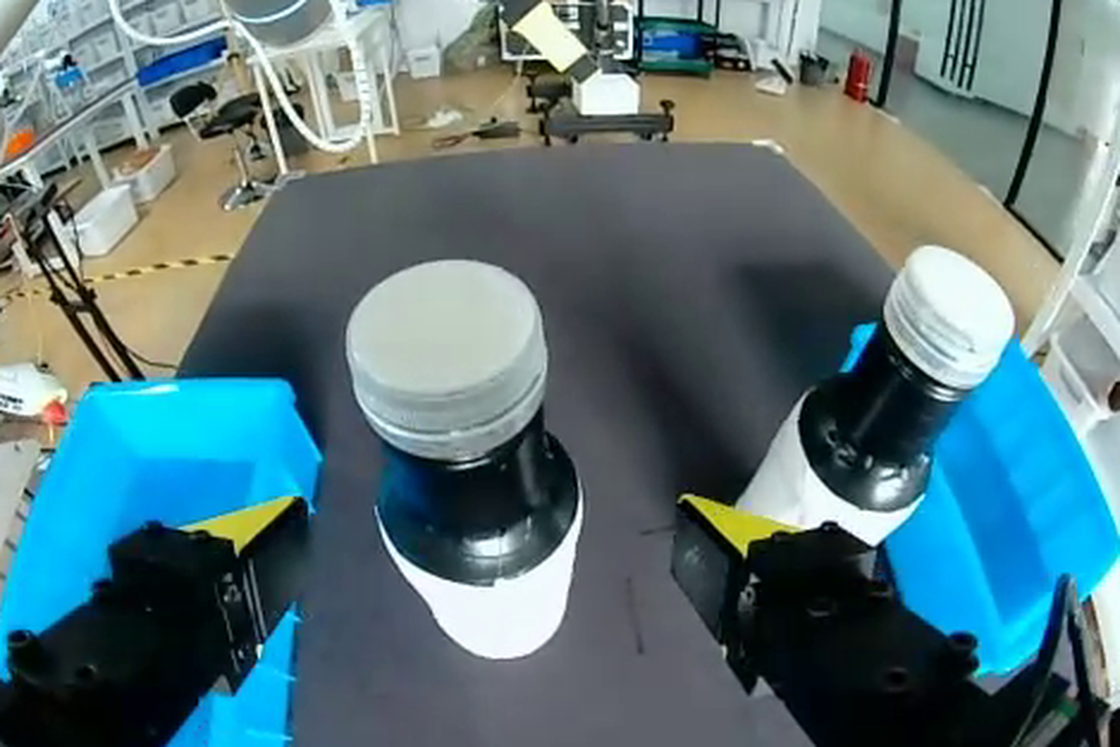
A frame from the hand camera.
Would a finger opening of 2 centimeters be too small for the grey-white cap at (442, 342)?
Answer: yes
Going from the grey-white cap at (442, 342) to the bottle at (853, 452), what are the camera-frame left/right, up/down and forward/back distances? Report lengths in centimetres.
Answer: right 12.0 centimeters; down 3.7 centimeters; forward 3.9 centimeters
